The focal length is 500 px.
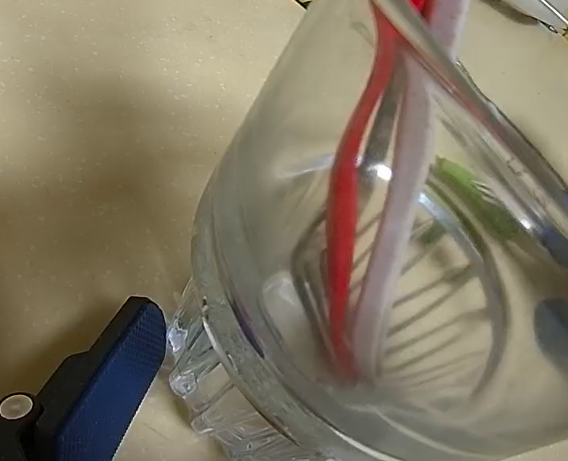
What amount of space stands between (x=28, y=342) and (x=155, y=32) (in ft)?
0.47

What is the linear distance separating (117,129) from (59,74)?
3.3 centimetres

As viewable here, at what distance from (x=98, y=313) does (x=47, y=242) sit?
2.6 cm

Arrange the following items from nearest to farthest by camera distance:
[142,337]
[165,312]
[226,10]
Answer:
[142,337] → [165,312] → [226,10]

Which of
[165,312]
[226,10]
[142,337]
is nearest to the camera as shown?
[142,337]

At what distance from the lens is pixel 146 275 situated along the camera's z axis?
0.480 ft

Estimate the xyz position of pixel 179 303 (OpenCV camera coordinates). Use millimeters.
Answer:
(-32, 22, 145)

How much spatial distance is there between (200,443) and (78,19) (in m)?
0.17

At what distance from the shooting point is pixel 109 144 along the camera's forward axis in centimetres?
16.2

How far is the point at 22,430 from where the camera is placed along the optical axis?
0.07 meters

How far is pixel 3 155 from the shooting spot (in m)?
0.14

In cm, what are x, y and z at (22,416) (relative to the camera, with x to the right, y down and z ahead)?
(-4.8, 3.5, 7.6)

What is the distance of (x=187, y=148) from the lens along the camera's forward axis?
17.8 cm

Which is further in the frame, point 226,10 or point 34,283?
point 226,10

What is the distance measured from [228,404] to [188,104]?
0.12 meters

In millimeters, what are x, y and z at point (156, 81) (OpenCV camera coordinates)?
(-52, -58, 186)

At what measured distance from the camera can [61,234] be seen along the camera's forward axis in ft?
0.46

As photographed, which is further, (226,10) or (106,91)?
(226,10)

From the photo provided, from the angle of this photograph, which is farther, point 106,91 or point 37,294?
point 106,91

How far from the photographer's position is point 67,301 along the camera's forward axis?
0.427 ft

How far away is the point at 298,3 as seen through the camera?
26.7 cm

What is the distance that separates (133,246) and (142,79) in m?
0.07

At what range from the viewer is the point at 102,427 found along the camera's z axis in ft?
0.29
